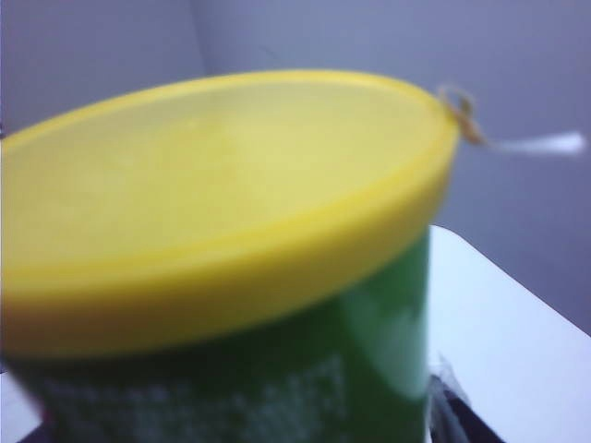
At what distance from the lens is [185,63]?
247.4 cm

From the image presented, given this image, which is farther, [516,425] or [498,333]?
[498,333]

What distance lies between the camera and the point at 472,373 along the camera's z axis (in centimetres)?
27.1

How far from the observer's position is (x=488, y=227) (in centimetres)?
82.8

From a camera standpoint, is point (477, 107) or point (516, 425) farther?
point (477, 107)

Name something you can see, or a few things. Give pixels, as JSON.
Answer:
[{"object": "lid", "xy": [231, 212]}, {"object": "string", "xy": [517, 143]}]

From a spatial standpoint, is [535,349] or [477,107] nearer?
[535,349]

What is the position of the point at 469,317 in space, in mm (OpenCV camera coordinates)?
(125, 73, 313)

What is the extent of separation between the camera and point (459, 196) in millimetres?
880

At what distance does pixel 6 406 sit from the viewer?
285mm

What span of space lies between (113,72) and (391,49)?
1.840 metres

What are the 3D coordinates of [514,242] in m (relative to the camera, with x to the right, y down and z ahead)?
(0.395, 0.041, 0.779)

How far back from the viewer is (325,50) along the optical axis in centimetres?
113.6

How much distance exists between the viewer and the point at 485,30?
682mm

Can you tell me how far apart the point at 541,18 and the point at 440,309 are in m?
0.501

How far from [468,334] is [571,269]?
0.504 m

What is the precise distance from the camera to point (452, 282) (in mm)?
350

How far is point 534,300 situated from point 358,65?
827 mm
